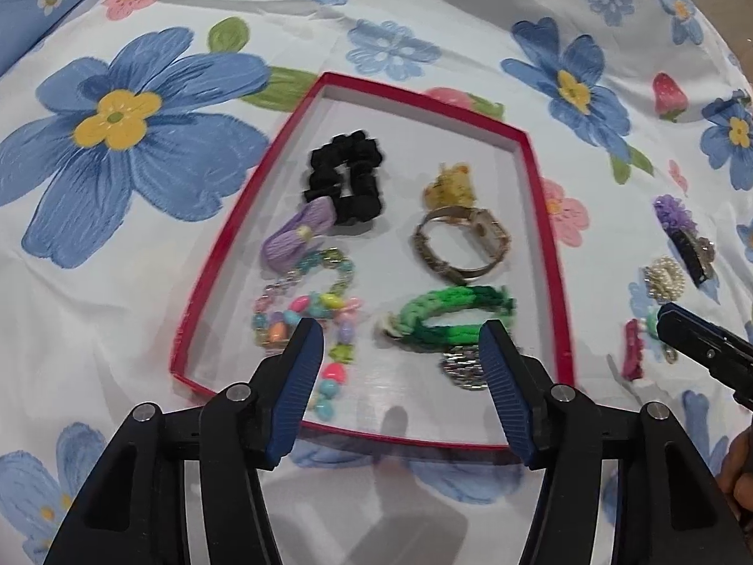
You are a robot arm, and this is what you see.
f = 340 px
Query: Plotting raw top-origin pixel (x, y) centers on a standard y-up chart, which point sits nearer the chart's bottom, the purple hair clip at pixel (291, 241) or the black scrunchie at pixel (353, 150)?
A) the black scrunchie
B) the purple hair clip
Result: A
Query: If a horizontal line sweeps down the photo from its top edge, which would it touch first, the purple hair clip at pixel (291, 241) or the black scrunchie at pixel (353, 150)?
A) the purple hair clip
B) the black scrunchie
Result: B
